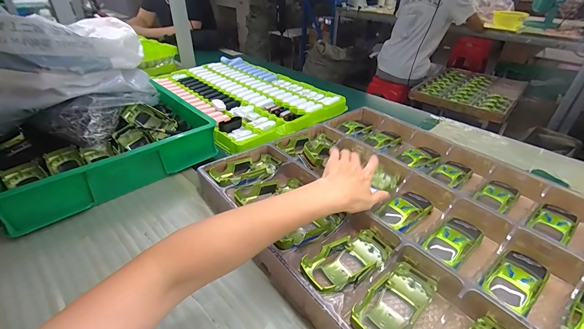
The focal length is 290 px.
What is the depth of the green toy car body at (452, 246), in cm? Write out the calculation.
Endpoints: (468, 223), (436, 258)
Actual size ≈ 6.8 cm
Size in pixels = sqrt((468 - 436)^2 + (258 - 223)^2) = 47 px
Depth = focal length * actual size / size in pixels = 290 * 6.8 / 47 = 42.0 cm
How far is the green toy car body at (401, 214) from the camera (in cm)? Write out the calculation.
Endpoints: (387, 223), (423, 197)
Actual size ≈ 7.1 cm
Size in pixels = sqrt((423 - 387)^2 + (223 - 197)^2) = 44 px
Depth = focal length * actual size / size in pixels = 290 * 7.1 / 44 = 46.8 cm
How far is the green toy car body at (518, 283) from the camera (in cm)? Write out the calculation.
Endpoints: (491, 270), (535, 301)
Actual size ≈ 6.8 cm
Size in pixels = sqrt((535 - 491)^2 + (301 - 270)^2) = 54 px
Depth = focal length * actual size / size in pixels = 290 * 6.8 / 54 = 36.5 cm
